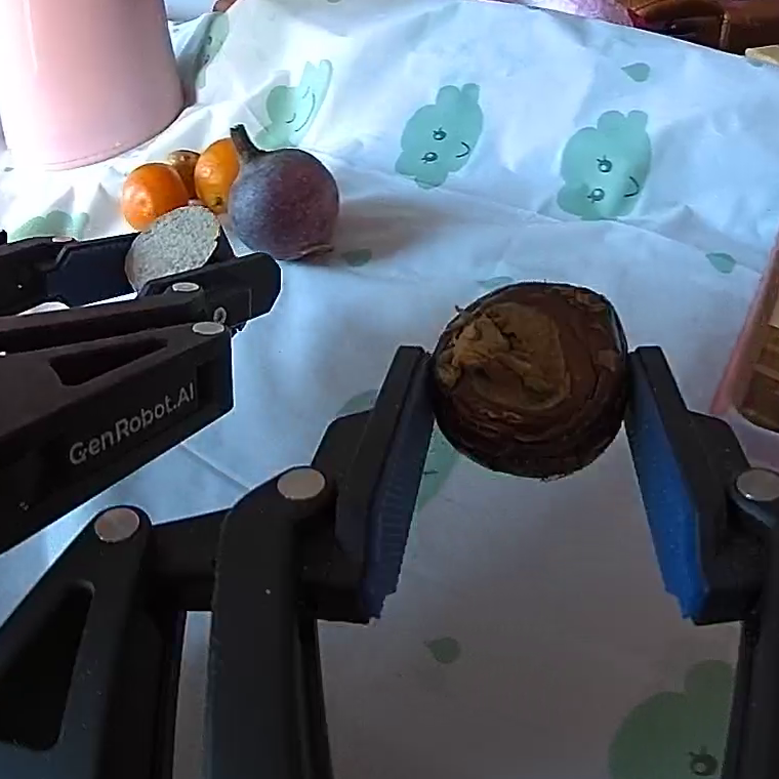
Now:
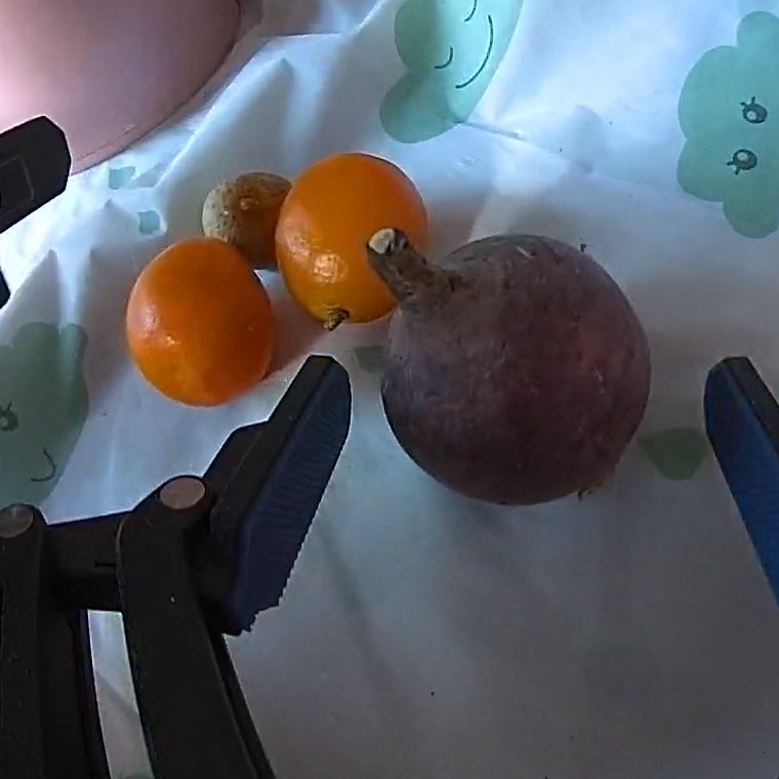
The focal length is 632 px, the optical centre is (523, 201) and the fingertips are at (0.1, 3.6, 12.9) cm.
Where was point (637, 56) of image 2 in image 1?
[383, 112]
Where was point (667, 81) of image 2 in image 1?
[397, 124]
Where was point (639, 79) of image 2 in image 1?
[383, 123]
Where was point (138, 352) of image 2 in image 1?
[125, 208]
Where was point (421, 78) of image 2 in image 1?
[277, 126]
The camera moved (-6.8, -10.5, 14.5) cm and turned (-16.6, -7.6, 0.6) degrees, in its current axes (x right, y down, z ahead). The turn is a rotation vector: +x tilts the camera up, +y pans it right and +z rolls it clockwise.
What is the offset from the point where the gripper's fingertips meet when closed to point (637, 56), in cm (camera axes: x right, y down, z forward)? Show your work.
In image 1: (383, 112)
Lens distortion: small
With the camera's turn undone = (383, 112) rotated by (16.6, 7.6, -0.6) degrees = (459, -83)
Shift in x = 459 − 637 = -178 px
Pixels from centre = 459 − 523 = -64 px
Depth = (focal length × move right − pixels from centre × move ahead) / shift = (632 × (-6.8) − (-64) × 14.5) / (-178) = (-4297.6 − (-928)) / (-178) = -3369.6 / (-178) = 18.9 cm
Right of the camera ≈ 3.5 cm
Down from the camera ≈ -4.5 cm
Offset = (right, down, depth) − fingertips = (3.5, -4.5, 18.9) − (0.1, 3.6, 12.9) = (3.4, -8.1, 6.0) cm
If I closed now, would that point be between the fingertips? no
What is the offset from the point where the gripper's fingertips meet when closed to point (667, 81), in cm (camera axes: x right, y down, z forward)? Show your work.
In image 1: (397, 124)
Lens distortion: small
With the camera's turn undone = (397, 124) rotated by (16.6, 7.6, -0.6) degrees = (474, -70)
Shift in x = 474 − 667 = -193 px
Pixels from centre = 474 − 523 = -49 px
Depth = (focal length × move right − pixels from centre × move ahead) / shift = (632 × (-6.8) − (-49) × 14.5) / (-193) = (-4297.6 − (-710.5)) / (-193) = -3587.1 / (-193) = 18.6 cm
Right of the camera ≈ 4.4 cm
Down from the camera ≈ -3.7 cm
Offset = (right, down, depth) − fingertips = (4.4, -3.7, 18.6) − (0.1, 3.6, 12.9) = (4.3, -7.3, 5.7) cm
If I closed now, would that point be between the fingertips? no
